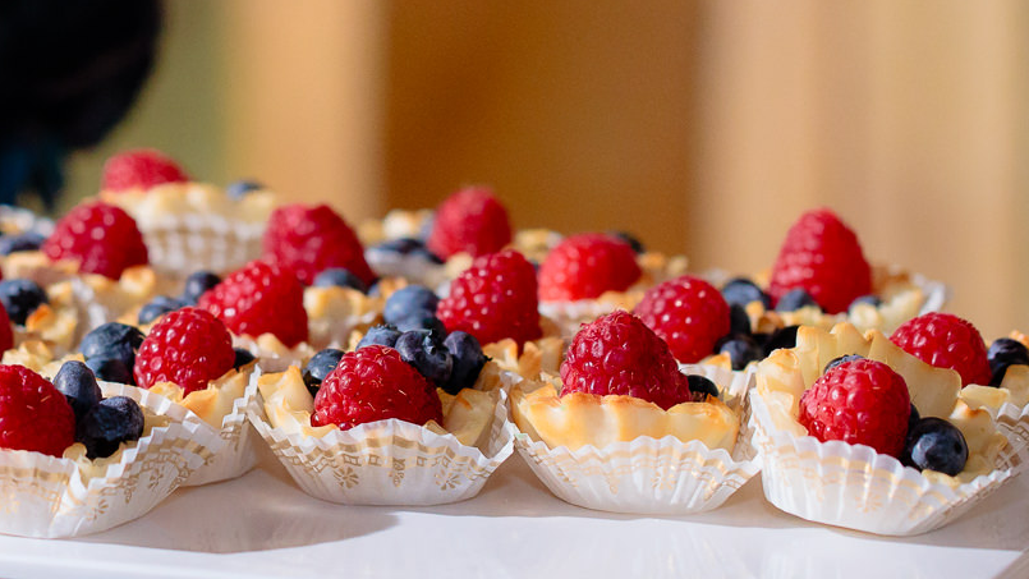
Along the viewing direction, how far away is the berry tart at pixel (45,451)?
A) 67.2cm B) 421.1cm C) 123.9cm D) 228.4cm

A) 67.2cm

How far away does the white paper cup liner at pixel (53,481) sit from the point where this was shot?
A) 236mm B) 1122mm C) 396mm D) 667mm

D) 667mm

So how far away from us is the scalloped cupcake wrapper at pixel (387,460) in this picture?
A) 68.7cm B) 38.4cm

A) 68.7cm

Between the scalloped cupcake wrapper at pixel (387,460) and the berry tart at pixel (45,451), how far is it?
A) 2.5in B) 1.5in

A) 2.5in

